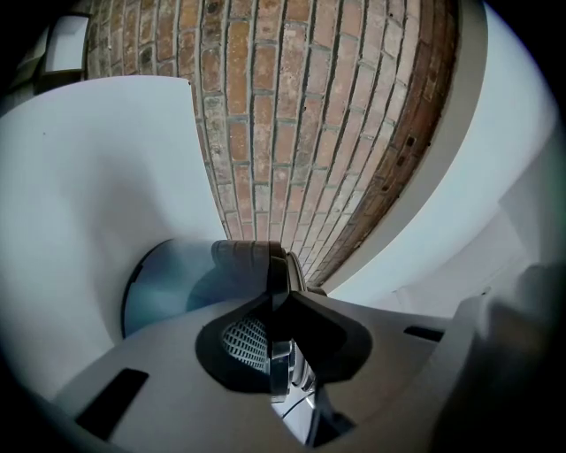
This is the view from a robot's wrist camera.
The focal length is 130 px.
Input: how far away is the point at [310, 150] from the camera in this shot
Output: Estimated at 33.2 cm.
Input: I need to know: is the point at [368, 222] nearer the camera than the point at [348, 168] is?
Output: nope
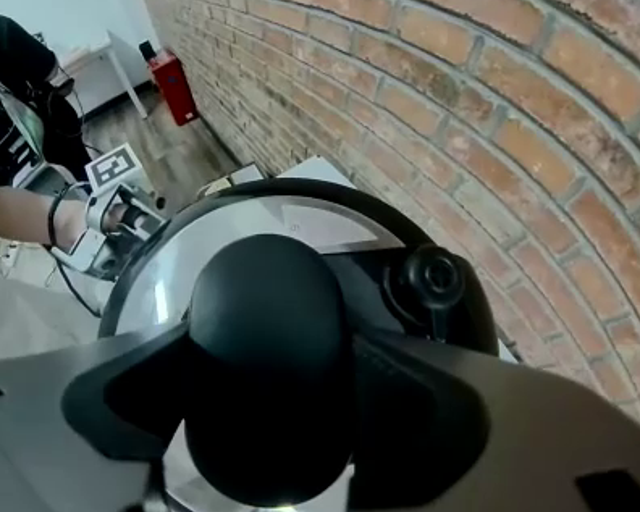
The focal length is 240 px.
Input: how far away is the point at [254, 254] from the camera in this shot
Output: Estimated at 10.1 cm.
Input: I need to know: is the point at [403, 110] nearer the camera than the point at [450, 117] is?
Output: nope
